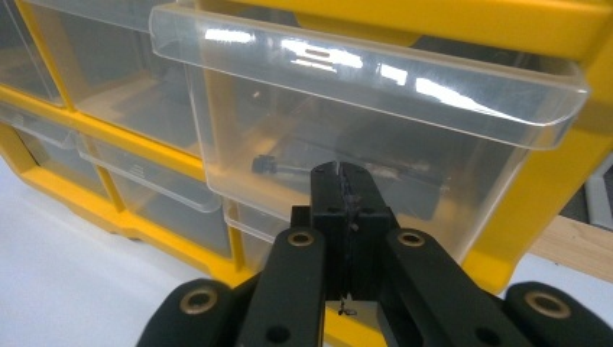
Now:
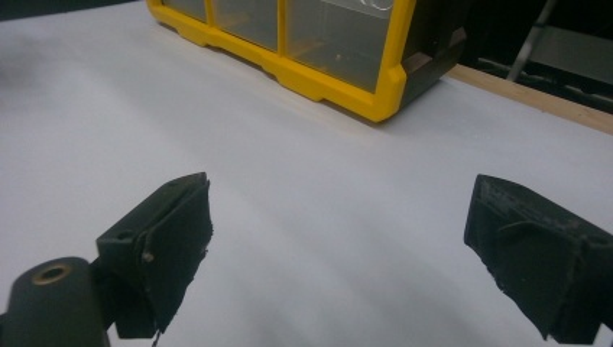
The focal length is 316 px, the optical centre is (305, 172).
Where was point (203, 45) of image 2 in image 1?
[116, 233]
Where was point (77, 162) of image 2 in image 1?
out of view
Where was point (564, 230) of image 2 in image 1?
on the gripper
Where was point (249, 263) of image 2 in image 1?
out of view
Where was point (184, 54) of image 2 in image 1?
[86, 258]
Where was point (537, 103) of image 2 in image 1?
hidden
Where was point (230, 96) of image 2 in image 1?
out of view
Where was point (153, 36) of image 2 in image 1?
[31, 223]
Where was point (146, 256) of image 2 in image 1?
on the gripper
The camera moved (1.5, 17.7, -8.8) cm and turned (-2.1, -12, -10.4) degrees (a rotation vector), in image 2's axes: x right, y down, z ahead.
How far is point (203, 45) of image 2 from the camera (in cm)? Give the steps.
In image 1: (116, 233)
Lens distortion: small
With the camera's turn undone = (116, 233) rotated by (2.1, 12, 10.4) degrees = (191, 190)
Parallax in y = 190 − 45 = 145 px
Pixels from centre = 190 − 172 = 18 px
Depth = (focal length × move down − pixels from centre × move ahead) / parallax = (316 × 17.7 − 18 × (-8.8)) / 145 = (5593.2 − (-158.4)) / 145 = 5751.6 / 145 = 39.7 cm
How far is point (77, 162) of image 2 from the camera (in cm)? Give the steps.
In image 1: out of view, so can't triangulate
Depth by eye ≈ 23.2 cm
